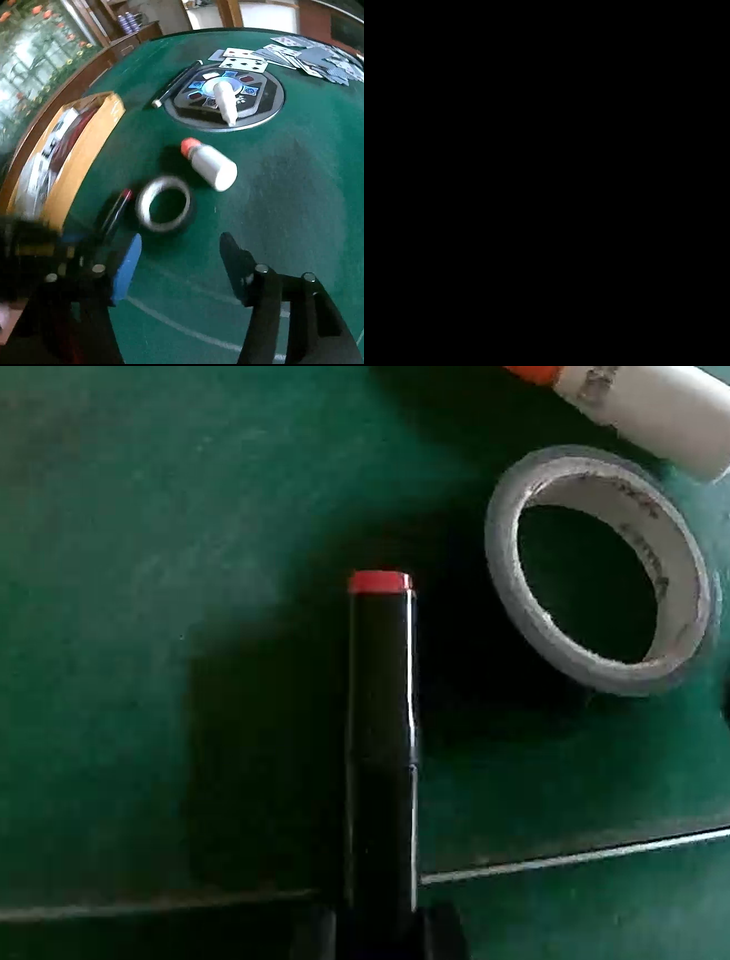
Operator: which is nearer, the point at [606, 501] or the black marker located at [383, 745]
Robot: That would be the black marker located at [383, 745].
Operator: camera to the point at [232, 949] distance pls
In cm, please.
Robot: It's roughly 12.6 cm from the lens.
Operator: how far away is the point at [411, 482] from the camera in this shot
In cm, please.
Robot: Roughly 16.1 cm from the viewpoint.
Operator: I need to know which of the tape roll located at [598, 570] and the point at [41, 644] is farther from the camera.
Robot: The tape roll located at [598, 570] is deeper.
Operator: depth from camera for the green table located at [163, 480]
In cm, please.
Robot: Somewhere near 14.9 cm.
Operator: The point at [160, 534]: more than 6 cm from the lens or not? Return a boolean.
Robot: true
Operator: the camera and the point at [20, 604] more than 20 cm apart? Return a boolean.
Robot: false
